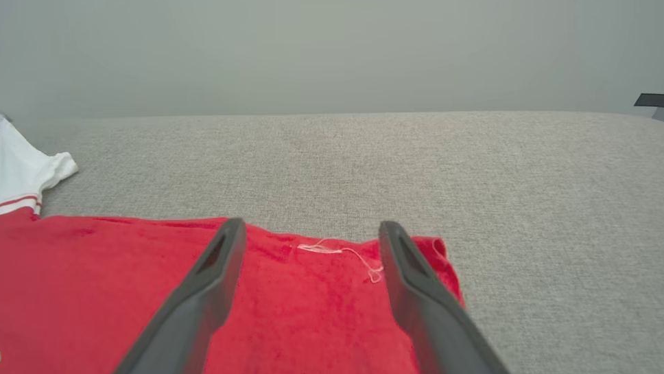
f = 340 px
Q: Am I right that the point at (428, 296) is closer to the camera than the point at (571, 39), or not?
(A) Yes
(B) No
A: (A)
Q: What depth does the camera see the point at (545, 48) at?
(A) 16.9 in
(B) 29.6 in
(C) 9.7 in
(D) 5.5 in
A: (A)
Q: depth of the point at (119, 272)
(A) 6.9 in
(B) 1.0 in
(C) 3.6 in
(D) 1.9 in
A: (A)
